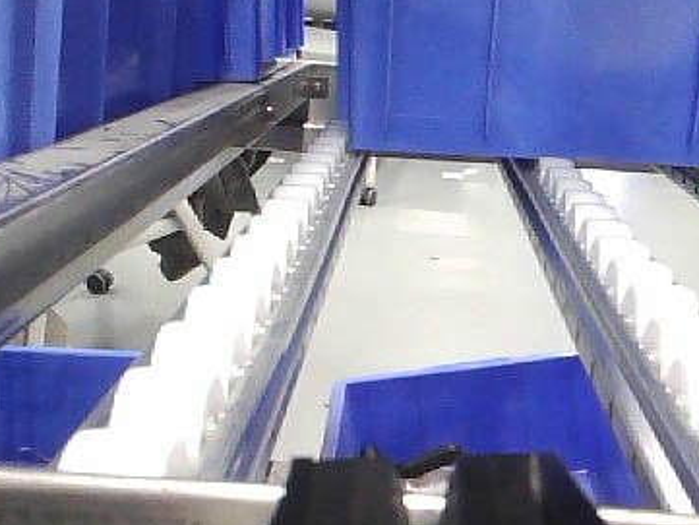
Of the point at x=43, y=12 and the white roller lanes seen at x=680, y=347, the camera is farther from the point at x=43, y=12.
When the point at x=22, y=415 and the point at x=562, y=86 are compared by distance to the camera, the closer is the point at x=562, y=86.
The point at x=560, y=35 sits 24.4 inches from the camera.
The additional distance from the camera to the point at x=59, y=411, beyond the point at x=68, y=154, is 24.9 inches.
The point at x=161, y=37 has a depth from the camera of 28.1 inches.
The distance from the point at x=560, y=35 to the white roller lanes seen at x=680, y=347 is 13.6 inches.
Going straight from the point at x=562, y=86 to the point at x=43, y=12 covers 13.5 inches.
